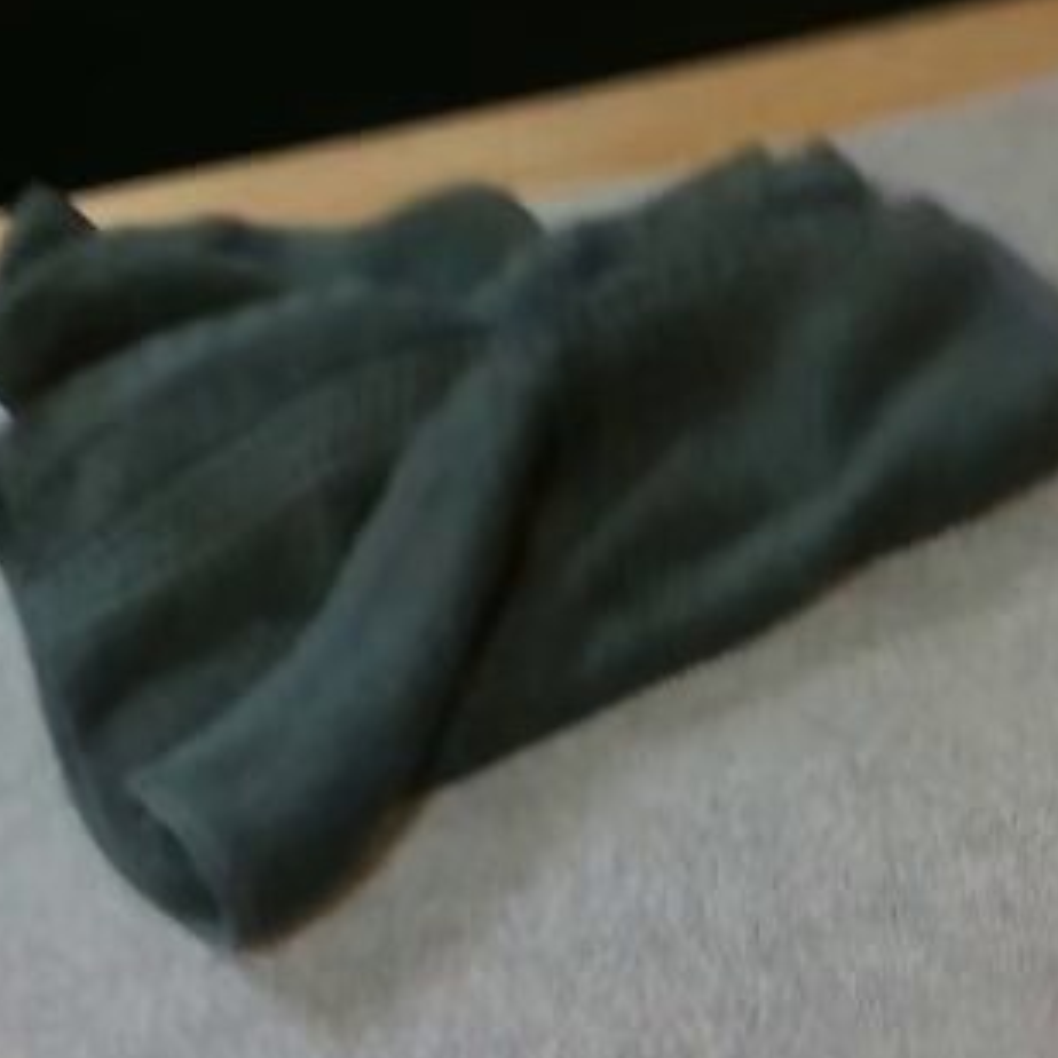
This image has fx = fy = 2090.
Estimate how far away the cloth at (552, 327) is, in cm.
46.9
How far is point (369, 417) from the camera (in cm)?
45.4
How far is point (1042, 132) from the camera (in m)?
0.494
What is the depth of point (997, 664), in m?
0.427
